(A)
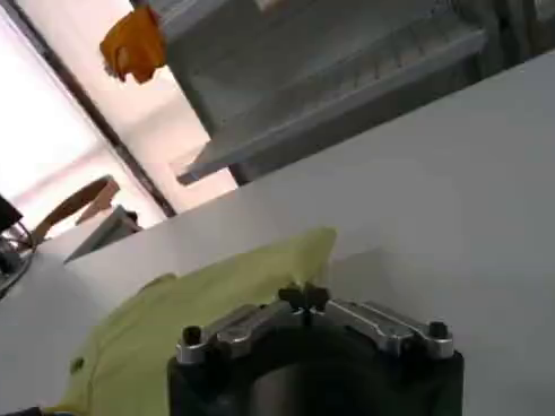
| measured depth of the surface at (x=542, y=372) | 16.0 cm |
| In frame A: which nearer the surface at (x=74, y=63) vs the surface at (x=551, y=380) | the surface at (x=551, y=380) |
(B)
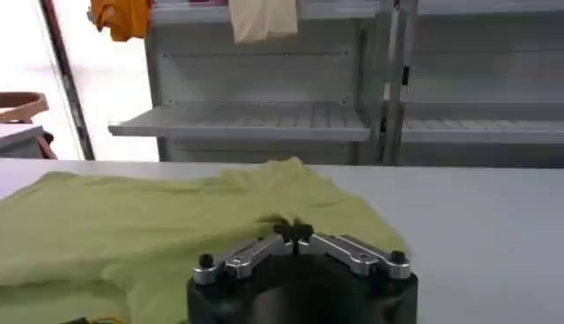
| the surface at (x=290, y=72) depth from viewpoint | 123.8 cm |
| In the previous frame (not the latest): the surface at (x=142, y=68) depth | 99.8 cm |
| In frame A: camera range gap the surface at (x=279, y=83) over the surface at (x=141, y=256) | 74.9 cm |
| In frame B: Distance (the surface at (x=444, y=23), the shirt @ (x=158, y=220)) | 123.3 cm |
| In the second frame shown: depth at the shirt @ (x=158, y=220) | 35.1 cm |
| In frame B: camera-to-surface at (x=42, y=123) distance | 177.6 cm |
